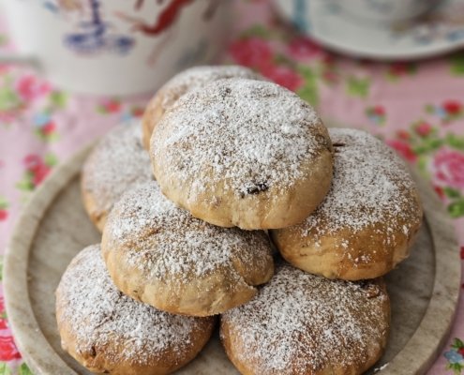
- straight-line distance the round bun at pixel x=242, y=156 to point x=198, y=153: 2.0 centimeters
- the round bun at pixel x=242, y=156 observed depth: 42.6 centimeters
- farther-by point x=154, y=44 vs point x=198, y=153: 15.8 centimeters
